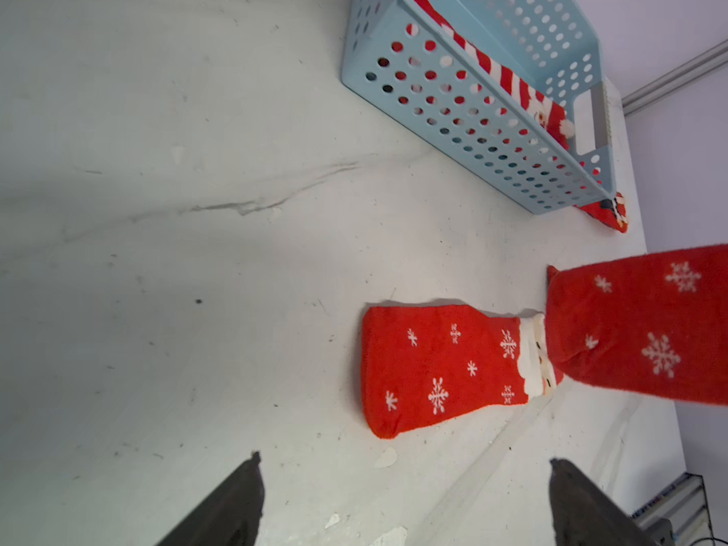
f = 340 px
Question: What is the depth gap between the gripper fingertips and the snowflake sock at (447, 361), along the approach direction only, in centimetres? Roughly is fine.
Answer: 15cm.

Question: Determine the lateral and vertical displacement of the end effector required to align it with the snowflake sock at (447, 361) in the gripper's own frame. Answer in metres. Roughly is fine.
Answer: Right 0.03m, down 0.08m.

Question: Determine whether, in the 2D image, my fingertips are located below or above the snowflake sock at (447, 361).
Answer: Below.

